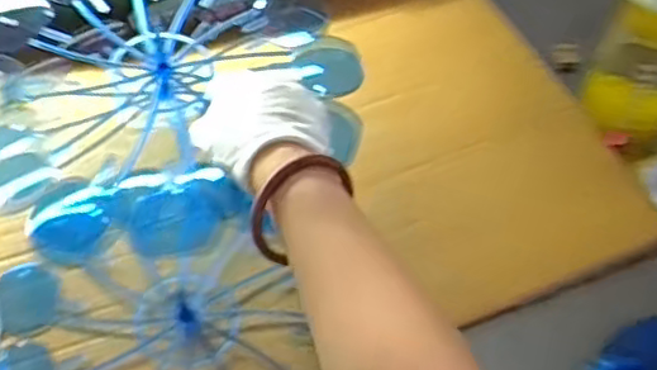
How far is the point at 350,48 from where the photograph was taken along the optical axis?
67.2cm

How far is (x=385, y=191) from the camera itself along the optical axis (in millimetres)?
759

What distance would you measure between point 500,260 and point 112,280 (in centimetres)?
34.4

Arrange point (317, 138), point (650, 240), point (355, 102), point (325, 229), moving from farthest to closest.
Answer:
point (355, 102) → point (650, 240) → point (317, 138) → point (325, 229)

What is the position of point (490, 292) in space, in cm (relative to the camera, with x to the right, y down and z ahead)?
(13.5, 8.9, 69.1)

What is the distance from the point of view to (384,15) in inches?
34.09

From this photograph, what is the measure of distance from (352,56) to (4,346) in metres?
0.378

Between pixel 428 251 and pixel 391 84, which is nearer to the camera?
pixel 428 251

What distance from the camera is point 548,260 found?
2.360 ft

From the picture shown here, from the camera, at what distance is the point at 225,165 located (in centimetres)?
53.1

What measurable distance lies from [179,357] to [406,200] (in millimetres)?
259

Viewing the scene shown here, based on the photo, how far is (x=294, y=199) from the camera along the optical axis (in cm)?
48.4

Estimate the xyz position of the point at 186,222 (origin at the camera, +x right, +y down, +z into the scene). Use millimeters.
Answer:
(-122, 32, 670)

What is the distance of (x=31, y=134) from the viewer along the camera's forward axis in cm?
63.7

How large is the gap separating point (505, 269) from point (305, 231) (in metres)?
0.295

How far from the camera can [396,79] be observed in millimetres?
826

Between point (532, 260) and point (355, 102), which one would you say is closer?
point (532, 260)

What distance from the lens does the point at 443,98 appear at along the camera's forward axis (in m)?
0.798

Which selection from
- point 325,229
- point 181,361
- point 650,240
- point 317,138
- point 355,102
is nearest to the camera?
point 325,229

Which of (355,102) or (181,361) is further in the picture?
(355,102)

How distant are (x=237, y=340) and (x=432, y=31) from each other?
0.394 meters

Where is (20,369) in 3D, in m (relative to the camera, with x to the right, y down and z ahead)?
(-0.246, 0.147, 0.620)

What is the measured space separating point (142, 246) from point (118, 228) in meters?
0.027
